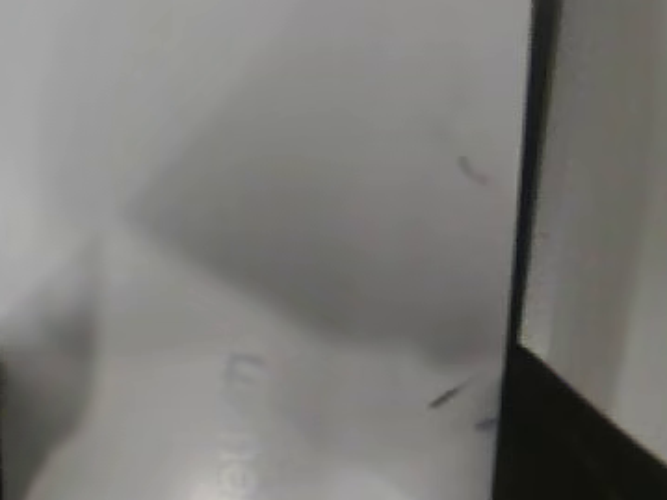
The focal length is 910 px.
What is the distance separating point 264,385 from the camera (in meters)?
0.108

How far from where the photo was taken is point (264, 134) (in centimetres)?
10.0

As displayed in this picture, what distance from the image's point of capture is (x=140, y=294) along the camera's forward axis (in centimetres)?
10.3

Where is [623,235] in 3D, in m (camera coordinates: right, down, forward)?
(0.043, -0.002, 0.142)

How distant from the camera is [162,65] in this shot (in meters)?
0.098

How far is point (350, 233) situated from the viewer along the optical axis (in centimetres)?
10.3

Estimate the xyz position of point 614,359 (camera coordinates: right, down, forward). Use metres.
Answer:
(0.044, 0.017, 0.149)

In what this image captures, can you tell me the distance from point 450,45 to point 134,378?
0.052 meters

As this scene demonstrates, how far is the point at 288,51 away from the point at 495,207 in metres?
0.029

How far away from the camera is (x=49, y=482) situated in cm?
11.1

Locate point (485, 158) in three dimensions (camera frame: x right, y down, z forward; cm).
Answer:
(1.7, -1.0, 10.2)

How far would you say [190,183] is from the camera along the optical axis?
10.1 cm

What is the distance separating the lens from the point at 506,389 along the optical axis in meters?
0.107

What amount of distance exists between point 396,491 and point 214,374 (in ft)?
0.087

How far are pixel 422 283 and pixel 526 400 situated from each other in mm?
17

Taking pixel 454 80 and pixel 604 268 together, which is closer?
pixel 454 80

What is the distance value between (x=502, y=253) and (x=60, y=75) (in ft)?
0.174

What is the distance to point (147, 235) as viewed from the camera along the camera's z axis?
4.01 inches

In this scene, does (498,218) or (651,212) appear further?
(651,212)

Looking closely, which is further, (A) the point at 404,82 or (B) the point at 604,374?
(B) the point at 604,374
